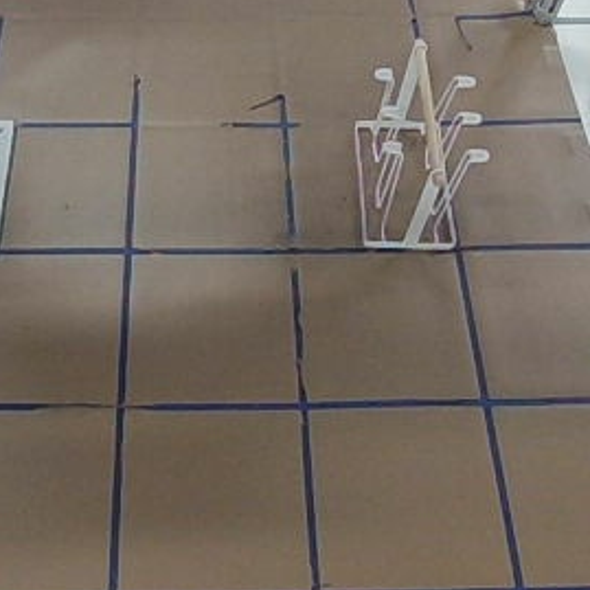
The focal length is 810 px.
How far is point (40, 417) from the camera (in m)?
1.056
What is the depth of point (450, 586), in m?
0.947
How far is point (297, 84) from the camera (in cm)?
134.3
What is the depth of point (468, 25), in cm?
139.8
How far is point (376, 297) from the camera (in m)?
1.141
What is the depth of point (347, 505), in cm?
99.6
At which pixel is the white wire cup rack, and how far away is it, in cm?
(413, 165), 123.7 cm
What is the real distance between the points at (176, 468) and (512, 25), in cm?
96.4
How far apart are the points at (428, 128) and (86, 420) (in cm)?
58.6
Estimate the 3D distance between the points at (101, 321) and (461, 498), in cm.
52.2
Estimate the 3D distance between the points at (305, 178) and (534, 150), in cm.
36.1
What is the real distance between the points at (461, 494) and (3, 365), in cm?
61.5
